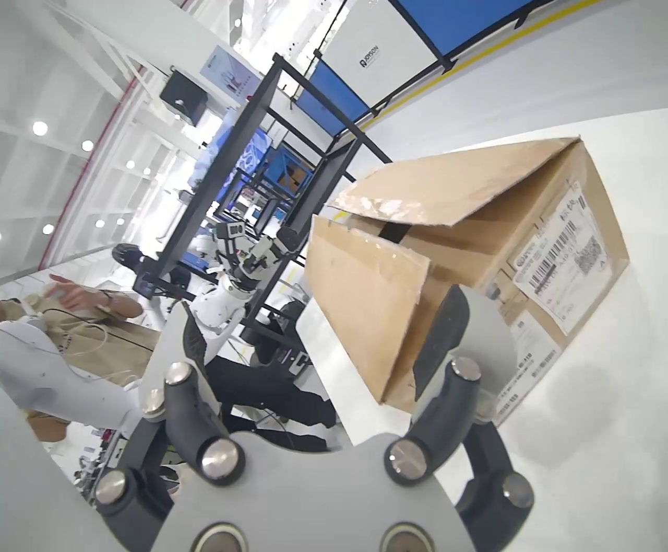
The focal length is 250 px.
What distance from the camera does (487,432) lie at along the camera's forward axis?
77 mm

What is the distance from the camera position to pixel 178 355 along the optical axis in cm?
8.5

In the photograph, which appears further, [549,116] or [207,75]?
[207,75]

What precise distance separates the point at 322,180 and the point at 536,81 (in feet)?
4.784

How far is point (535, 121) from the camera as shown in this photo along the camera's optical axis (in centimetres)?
119.2

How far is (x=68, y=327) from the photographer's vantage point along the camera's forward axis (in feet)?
2.324

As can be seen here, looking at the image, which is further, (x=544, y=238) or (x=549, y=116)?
(x=549, y=116)

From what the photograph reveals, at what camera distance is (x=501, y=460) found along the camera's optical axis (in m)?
0.070

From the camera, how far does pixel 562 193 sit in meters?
0.177

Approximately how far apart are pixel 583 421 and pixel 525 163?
228 millimetres

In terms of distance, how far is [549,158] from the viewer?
0.164m

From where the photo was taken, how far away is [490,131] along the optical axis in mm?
1429

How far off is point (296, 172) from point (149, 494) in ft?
13.215

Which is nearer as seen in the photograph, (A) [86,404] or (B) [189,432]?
(B) [189,432]

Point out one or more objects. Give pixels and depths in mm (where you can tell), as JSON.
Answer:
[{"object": "shipping label", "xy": [563, 256], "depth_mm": 201}, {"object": "box", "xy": [469, 209]}]

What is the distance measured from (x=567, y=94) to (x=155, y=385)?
1848mm

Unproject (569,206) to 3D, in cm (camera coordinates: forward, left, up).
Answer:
(18.4, -18.8, 5.4)

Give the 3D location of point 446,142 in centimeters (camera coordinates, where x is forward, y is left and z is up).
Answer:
(174.5, -85.0, 94.6)
